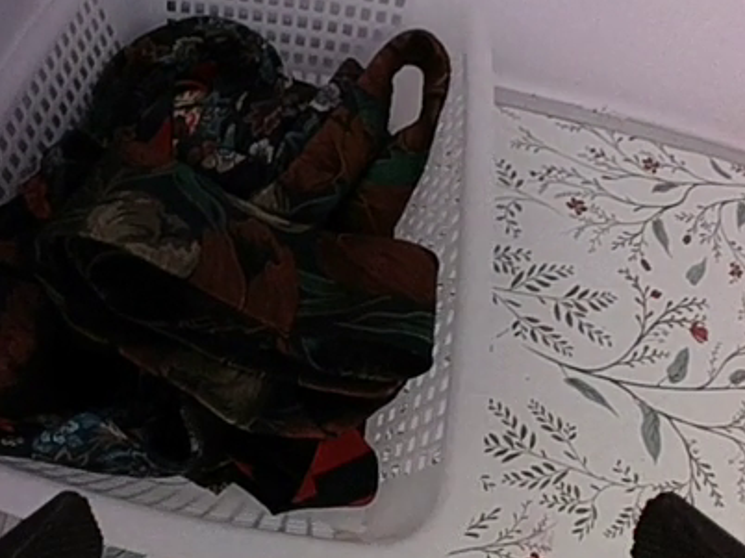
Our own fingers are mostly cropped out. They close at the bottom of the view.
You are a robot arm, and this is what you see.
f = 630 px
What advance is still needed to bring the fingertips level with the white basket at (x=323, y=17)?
about 36.5 centimetres
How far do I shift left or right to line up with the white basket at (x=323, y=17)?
left: 3.0 centimetres
